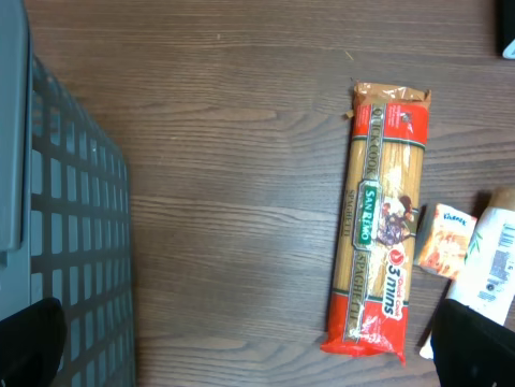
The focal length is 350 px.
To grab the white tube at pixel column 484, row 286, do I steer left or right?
In this image, the white tube at pixel column 484, row 286 sits on the gripper's right.
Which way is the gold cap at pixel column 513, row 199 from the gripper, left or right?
With the gripper as reference, the gold cap at pixel column 513, row 199 sits to the right.
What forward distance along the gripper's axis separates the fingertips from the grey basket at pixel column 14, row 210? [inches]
To be level with the grey basket at pixel column 14, row 210, the gripper must still advance 2.6 inches.
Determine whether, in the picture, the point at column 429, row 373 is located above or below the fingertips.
The point at column 429, row 373 appears below the fingertips in the picture.
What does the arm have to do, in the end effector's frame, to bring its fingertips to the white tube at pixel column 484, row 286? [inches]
In the end effector's own frame, reaching the white tube at pixel column 484, row 286 takes a move of 10.3 inches to the right, 7.2 inches down and 8.8 inches forward.
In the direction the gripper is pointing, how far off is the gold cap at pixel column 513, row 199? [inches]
For the fingertips to be even with the gold cap at pixel column 513, row 199, the arm must advance 10.4 inches.
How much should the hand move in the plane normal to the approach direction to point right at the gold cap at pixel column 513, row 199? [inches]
The sideways and vertical offset from the gripper's axis to the gold cap at pixel column 513, row 199 is 11.5 inches to the right and 3.8 inches down.
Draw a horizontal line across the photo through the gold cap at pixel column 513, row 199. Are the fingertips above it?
No.
